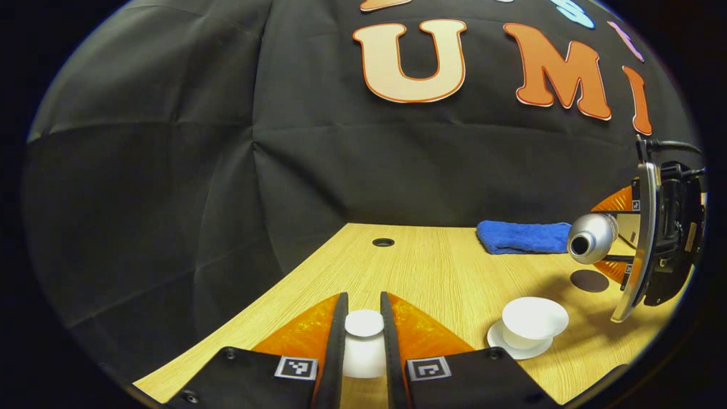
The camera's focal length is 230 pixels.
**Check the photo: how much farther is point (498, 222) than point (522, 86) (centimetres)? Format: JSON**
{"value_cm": 17}

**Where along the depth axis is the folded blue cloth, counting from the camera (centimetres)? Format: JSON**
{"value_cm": 46}

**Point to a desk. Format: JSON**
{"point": [431, 276]}

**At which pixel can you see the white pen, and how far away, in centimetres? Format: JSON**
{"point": null, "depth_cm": null}

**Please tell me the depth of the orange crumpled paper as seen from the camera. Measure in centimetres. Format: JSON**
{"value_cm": null}

